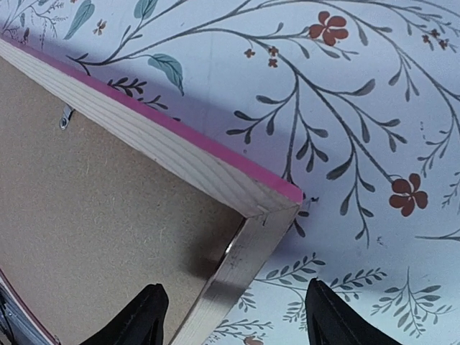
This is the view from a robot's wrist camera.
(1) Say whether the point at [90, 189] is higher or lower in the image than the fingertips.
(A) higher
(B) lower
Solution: (A) higher
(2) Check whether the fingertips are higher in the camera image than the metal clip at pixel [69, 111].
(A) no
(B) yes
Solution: (A) no
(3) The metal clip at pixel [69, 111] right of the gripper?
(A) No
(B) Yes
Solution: (A) No
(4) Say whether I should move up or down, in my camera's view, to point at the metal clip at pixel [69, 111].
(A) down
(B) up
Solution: (B) up
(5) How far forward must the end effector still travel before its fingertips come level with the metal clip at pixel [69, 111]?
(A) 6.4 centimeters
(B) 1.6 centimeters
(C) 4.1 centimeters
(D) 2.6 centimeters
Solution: (A) 6.4 centimeters
